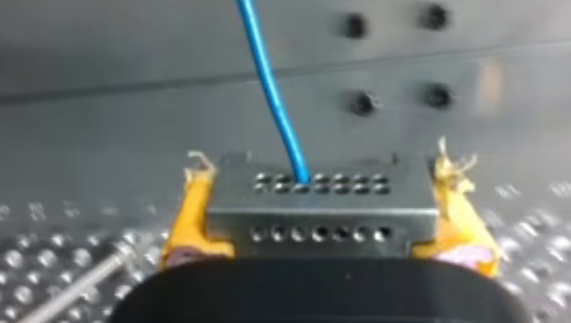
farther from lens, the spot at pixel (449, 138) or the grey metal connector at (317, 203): The spot at pixel (449, 138)
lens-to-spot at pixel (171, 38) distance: 264 mm
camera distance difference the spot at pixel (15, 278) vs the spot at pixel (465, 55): 100 mm
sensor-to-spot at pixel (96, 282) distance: 315 mm
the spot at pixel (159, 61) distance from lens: 269 mm
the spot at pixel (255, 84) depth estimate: 259 mm
